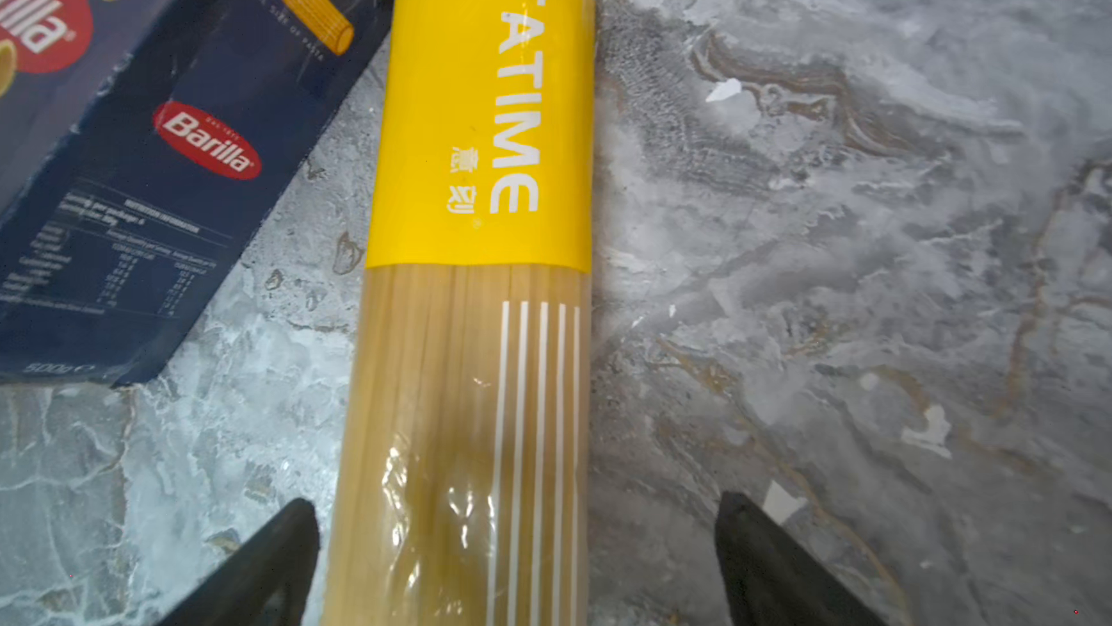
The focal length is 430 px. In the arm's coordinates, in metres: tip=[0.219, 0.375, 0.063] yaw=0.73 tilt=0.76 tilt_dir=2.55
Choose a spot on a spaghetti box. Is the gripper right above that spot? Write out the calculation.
Spaghetti box: at (154, 41)
Going straight down, the gripper lands at: (518, 506)
Error right in the picture ≈ -0.099 m
Error up in the picture ≈ 0.118 m
Picture right, in the arm's axes = (cos(yaw), sin(yaw)) = (cos(0.73), sin(0.73)) = (0.745, 0.667)
Picture up, in the arm's axes = (-sin(yaw), cos(yaw)) = (-0.667, 0.745)
Move = error right × picture right + error up × picture up = -0.099 × (0.745, 0.667) + 0.118 × (-0.667, 0.745) = (-0.152, 0.022) m
Target = tip + move = (0.219, 0.375) + (-0.152, 0.022) = (0.067, 0.397) m
Length of the move = √((-0.152)² + 0.022²) = 0.154 m
Lined up (within 0.02 m)? 0.154 ≥ 0.02, so no
